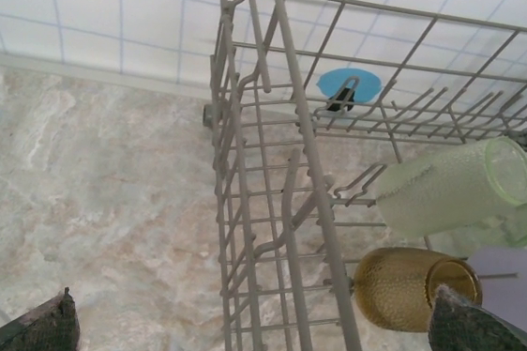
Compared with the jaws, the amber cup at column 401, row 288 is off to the right.
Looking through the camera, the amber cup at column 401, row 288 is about twenty-eight centimetres away.
